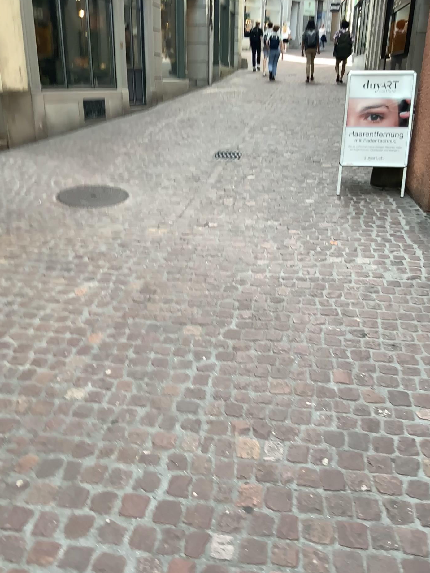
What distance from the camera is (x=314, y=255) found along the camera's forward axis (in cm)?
372

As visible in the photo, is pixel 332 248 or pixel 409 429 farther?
pixel 332 248

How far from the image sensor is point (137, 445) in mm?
2050

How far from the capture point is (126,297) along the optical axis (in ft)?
10.5

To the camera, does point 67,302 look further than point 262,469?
Yes

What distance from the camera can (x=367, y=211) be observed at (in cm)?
459

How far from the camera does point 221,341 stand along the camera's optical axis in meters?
2.74

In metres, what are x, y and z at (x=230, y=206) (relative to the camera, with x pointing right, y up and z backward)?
(0.15, 0.78, -4.86)

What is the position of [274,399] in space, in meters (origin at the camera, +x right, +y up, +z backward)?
(0.27, -0.52, -2.30)

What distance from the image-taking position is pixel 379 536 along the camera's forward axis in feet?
5.42

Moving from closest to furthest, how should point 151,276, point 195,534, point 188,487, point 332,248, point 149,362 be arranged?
point 195,534
point 188,487
point 149,362
point 151,276
point 332,248

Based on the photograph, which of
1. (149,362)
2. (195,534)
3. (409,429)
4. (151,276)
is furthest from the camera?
(151,276)

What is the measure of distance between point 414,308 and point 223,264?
1.35 metres

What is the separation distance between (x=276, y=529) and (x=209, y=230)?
2939mm

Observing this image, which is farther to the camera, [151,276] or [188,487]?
[151,276]

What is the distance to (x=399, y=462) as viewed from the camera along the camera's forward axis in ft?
6.35

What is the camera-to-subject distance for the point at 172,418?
2.20 metres

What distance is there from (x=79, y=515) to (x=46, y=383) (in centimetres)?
83

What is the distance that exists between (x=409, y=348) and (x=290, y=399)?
0.77m

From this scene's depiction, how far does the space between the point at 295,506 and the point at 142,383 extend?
97 centimetres

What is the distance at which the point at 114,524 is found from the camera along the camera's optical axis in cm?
172

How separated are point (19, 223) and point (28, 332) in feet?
6.29

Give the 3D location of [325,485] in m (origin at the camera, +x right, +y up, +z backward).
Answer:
(0.41, -0.73, -1.84)
